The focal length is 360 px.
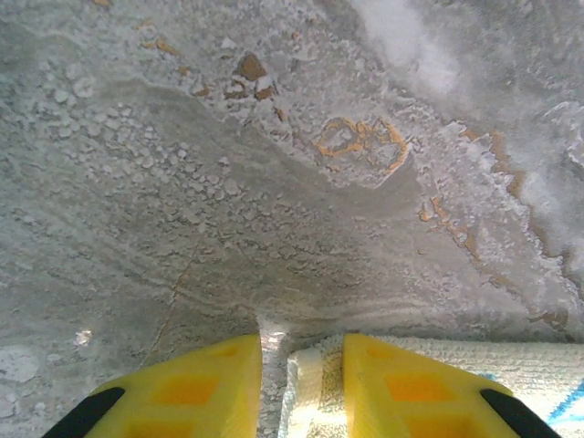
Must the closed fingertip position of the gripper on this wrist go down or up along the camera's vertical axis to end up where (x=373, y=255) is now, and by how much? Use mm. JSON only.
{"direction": "up", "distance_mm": 26}

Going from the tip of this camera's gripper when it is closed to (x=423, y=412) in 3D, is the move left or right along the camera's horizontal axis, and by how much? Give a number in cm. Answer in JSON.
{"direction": "right", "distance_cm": 2.0}

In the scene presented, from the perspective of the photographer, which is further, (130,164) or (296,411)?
(296,411)

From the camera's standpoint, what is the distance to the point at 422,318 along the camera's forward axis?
10.1cm

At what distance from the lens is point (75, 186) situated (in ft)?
0.238

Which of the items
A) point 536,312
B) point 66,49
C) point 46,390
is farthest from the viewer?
point 536,312

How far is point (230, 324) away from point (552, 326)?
101mm

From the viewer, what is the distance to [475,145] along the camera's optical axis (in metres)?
0.087

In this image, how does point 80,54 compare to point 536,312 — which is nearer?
point 80,54

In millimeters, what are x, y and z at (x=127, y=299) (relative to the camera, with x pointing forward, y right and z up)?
(82, -39, -19)

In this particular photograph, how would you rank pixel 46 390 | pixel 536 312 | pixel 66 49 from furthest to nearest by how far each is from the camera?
pixel 536 312 > pixel 46 390 > pixel 66 49

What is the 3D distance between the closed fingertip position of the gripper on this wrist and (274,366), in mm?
9

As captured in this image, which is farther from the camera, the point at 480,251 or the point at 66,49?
the point at 480,251

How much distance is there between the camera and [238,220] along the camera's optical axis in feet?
0.268

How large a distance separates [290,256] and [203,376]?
3.2 centimetres

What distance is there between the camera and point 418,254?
9.4cm

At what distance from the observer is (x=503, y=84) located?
0.084 metres

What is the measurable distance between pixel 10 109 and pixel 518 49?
108 mm

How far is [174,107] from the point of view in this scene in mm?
72

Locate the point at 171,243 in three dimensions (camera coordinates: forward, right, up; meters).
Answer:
(0.080, -0.028, -0.005)

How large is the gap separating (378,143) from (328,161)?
1.2 cm

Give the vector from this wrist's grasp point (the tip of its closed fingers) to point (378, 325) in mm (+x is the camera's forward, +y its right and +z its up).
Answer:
(6, 21, 6)

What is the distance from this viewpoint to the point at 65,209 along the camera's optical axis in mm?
73

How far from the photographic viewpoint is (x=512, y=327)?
0.109 metres

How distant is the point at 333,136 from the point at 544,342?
0.320ft

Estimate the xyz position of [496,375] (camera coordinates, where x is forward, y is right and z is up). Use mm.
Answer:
(106, 60, -47)

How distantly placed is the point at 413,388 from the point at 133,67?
0.082 meters
